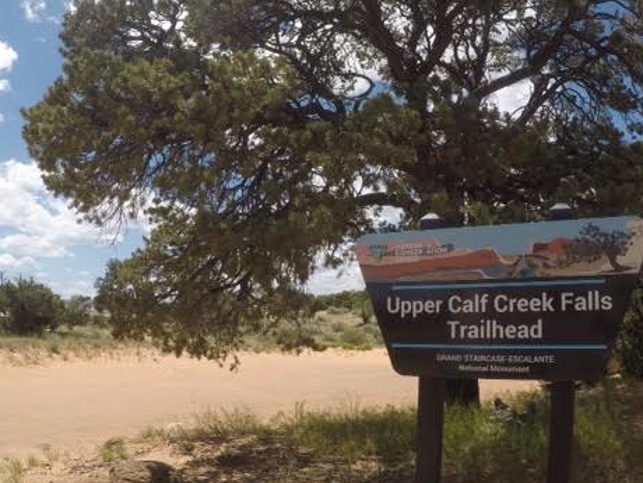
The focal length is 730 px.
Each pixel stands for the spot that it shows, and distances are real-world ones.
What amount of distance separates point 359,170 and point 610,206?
2.93 metres

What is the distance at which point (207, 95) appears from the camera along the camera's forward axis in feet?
25.9

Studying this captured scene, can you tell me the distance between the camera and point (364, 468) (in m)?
8.71

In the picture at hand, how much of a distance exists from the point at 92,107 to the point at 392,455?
5.41 m

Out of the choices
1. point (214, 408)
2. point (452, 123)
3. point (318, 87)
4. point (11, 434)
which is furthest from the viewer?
point (214, 408)

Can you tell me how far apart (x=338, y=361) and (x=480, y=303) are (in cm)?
2692

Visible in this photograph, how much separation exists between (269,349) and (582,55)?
2411 cm

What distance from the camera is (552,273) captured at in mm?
4083

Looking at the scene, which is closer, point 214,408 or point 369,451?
point 369,451

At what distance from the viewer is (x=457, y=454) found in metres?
7.89

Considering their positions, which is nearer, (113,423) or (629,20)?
(629,20)

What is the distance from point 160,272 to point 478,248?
19.0ft

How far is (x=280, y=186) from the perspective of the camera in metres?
8.05

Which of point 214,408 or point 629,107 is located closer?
point 629,107

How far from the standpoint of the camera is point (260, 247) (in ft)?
26.4

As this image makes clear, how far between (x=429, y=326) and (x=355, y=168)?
364 centimetres

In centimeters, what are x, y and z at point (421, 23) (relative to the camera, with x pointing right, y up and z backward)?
(144, 313, -1060)

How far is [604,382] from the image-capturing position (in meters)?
14.4

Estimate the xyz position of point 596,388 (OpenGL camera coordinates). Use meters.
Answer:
(5.09, -2.72, -13.55)

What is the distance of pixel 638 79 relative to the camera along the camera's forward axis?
10.6 meters

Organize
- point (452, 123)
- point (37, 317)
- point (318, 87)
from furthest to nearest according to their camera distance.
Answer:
point (37, 317)
point (318, 87)
point (452, 123)

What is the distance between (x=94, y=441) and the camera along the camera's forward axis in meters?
12.6

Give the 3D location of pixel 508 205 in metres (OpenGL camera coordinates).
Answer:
(2.25, 0.44, -8.87)
